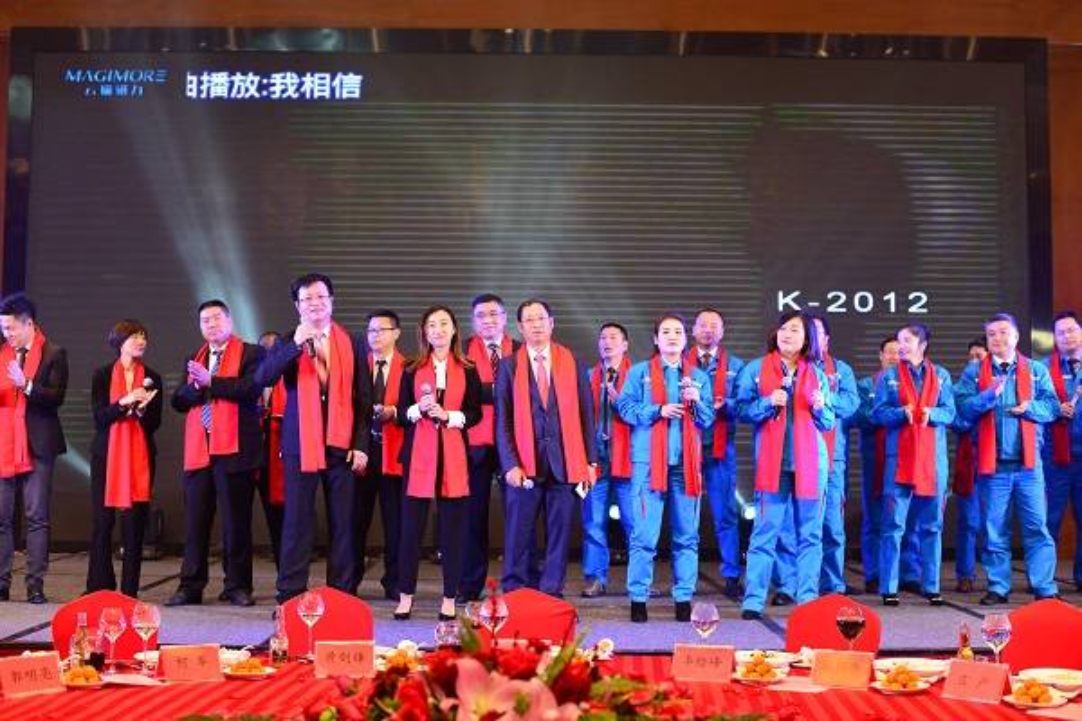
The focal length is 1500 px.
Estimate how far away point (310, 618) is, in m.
4.91
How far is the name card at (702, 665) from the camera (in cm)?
463.3
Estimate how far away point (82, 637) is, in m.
4.74
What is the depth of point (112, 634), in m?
4.94
